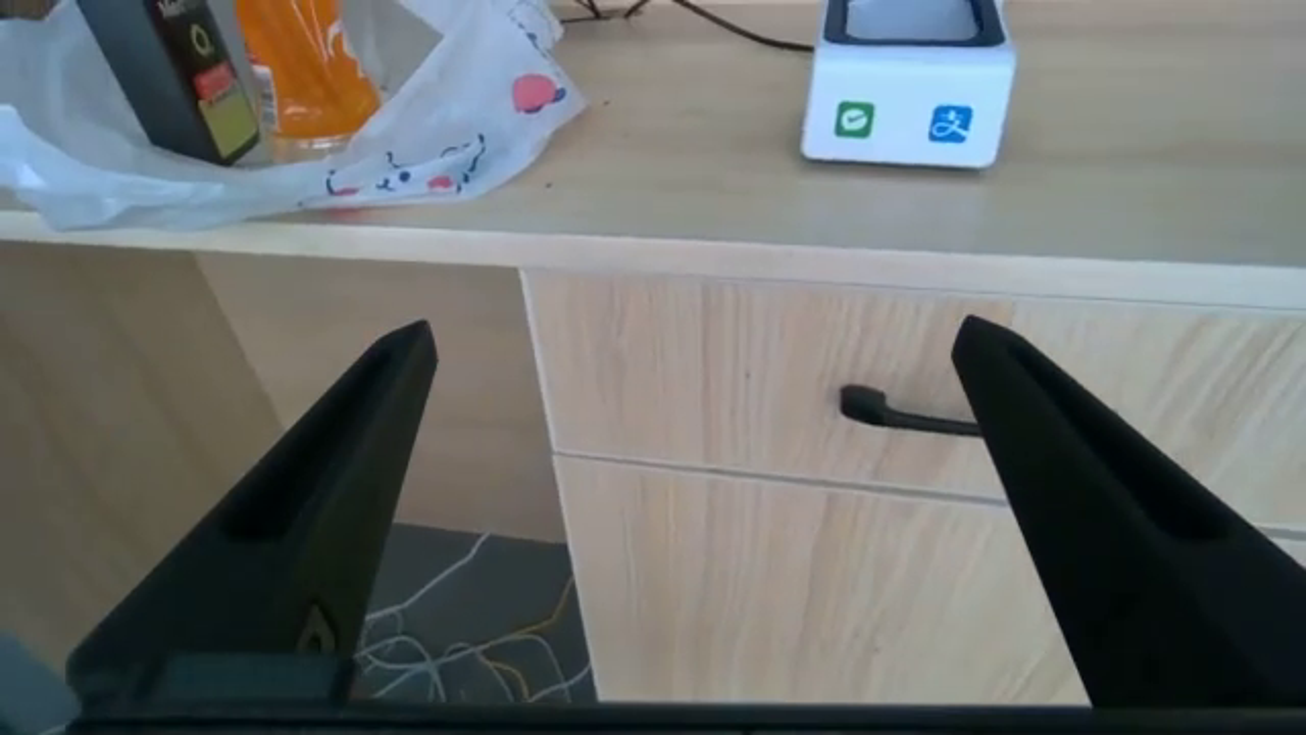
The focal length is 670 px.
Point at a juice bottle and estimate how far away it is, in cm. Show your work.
Location: (319, 99)
Edge pixels: (260, 82), (355, 59)
Apparent span = √((355 − 260)² + (82 − 59)²) = 98 px
True span ≈ 5.1 cm
Distance from the camera = focal length × true span / apparent span = 670 × 5.1 / 98 = 34.9 cm
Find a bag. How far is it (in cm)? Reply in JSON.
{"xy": [474, 113], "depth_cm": 35.0}
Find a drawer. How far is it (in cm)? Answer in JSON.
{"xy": [696, 368], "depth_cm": 34.5}
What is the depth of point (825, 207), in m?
0.316
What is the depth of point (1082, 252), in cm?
27.7
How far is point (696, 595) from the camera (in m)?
0.485
